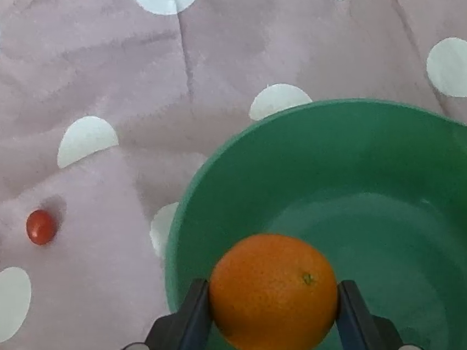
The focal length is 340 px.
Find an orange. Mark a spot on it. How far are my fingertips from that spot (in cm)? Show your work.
Where the fingertips would meet: pixel (276, 292), depth: about 13.1 cm
Orange: pixel (272, 284), depth: about 9.8 cm
Forward = object depth - fingertip depth = 9.8 - 13.1 = -3.3 cm
Right of the fingertips: about -0.1 cm
Down from the fingertips: about -1.1 cm
Straight-line distance = sqrt(forward^2 + right^2 + down^2) = sqrt((-3.3)^2 + (-0.1)^2 + (-1.1)^2) = 3.5 cm
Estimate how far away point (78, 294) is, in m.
0.210
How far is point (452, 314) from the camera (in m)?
0.186
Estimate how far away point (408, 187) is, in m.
0.233
